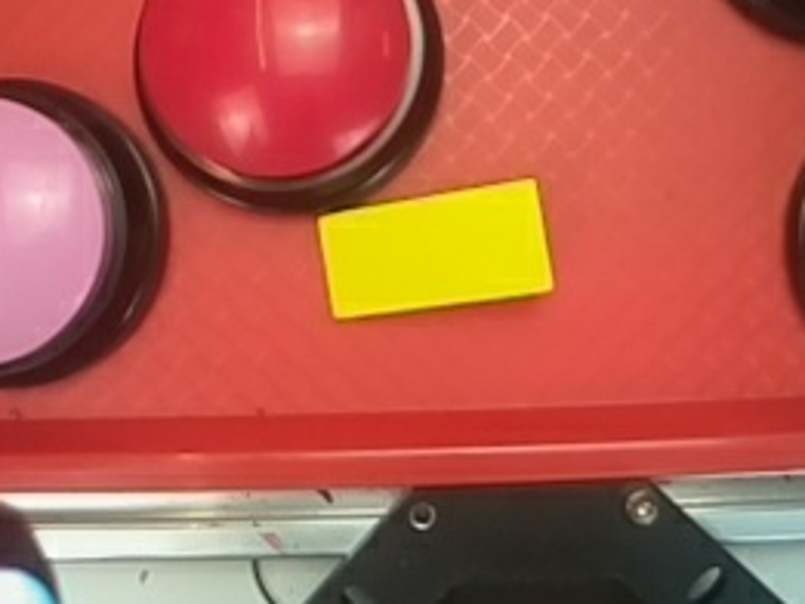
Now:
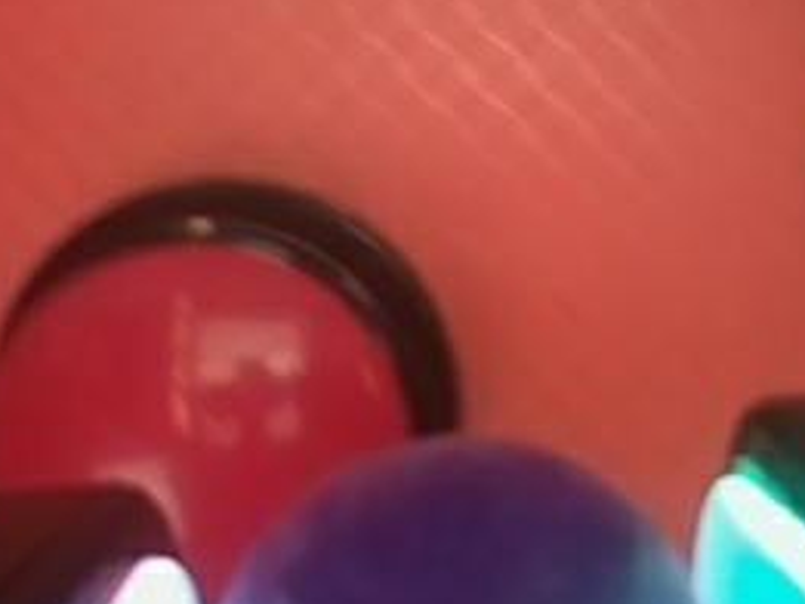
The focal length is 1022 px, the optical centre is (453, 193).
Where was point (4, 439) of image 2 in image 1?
[152, 48]
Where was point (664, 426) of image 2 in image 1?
[582, 76]
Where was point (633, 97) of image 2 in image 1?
out of view
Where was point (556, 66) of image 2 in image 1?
out of view
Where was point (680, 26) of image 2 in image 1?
out of view
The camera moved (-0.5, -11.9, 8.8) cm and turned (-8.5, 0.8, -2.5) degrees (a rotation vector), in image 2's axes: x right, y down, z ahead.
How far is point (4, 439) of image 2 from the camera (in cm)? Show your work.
Same point in image 1: (152, 48)
Lens distortion: small
With the camera's turn undone = (152, 48) rotated by (8.5, -0.8, 2.5) degrees = (136, -126)
Disparity in y = -126 - 439 = -565 px
Pixels from centre = -126 - 193 = -319 px
Depth = (focal length × move down - pixels from centre × move ahead) / disparity = (1022 × (-11.9) - (-319) × 8.8) / (-565) = (-12161.8 - (-2807.2)) / (-565) = -9354.6 / (-565) = 16.6 cm
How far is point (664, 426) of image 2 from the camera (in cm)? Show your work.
Same point in image 1: (582, 76)
Lens distortion: small
With the camera's turn undone = (582, 76) rotated by (8.5, -0.8, 2.5) degrees = (579, -75)
Disparity in y = -75 - 426 = -501 px
Pixels from centre = -75 - 193 = -268 px
Depth = (focal length × move down - pixels from centre × move ahead) / disparity = (1022 × (-11.9) - (-268) × 8.8) / (-501) = (-12161.8 - (-2358.4)) / (-501) = -9803.4 / (-501) = 19.6 cm
